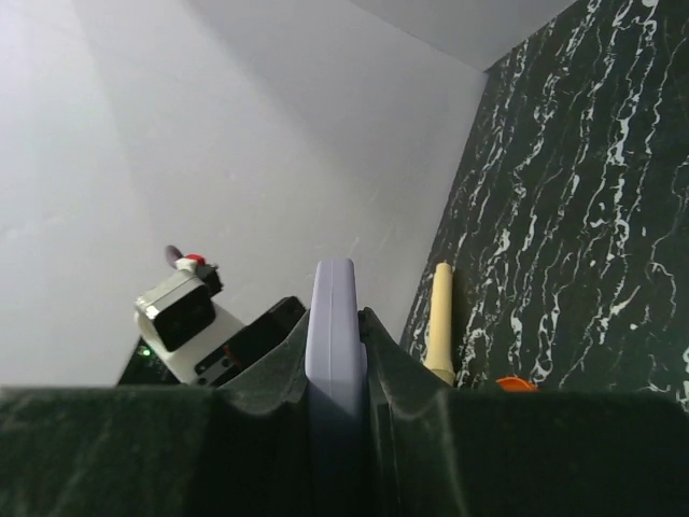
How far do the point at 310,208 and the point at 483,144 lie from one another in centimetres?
35.1

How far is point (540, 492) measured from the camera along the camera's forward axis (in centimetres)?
3.0

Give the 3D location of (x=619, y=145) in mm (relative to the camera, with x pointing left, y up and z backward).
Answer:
(-309, 132, -471)

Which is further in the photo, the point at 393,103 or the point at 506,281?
the point at 393,103

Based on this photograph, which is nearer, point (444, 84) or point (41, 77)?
point (41, 77)

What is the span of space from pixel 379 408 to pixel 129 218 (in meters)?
0.80

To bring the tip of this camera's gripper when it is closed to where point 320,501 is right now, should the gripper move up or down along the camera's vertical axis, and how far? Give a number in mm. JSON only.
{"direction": "down", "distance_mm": 26}

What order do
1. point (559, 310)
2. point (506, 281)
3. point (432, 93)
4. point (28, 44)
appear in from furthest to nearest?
1. point (432, 93)
2. point (28, 44)
3. point (506, 281)
4. point (559, 310)

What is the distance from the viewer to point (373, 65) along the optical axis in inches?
34.24

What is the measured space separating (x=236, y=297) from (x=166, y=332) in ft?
1.78

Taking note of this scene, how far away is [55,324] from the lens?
727mm

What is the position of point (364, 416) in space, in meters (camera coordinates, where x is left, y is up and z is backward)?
(-0.004, -0.031, -0.085)

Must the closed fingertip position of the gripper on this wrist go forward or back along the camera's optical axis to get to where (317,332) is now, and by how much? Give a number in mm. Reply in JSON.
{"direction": "back", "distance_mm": 47}

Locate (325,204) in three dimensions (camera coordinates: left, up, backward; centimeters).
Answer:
(3.9, 11.7, -84.5)

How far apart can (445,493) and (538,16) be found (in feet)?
2.90

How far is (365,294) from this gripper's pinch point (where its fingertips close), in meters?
0.72

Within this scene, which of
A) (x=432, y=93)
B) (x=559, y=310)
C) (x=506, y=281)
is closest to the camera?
(x=559, y=310)

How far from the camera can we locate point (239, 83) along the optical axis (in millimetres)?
803

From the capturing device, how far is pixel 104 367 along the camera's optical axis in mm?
746

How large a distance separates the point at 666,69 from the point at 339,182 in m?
0.54

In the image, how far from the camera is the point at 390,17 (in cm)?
86.9

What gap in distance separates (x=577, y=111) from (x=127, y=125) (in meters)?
0.73

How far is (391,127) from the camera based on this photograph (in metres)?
0.88

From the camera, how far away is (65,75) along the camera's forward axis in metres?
0.73

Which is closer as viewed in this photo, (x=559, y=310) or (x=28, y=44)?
(x=559, y=310)

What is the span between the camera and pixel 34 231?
72.0 centimetres

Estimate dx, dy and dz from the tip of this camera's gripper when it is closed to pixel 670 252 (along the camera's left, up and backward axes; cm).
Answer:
(-29.0, 2.9, -22.1)
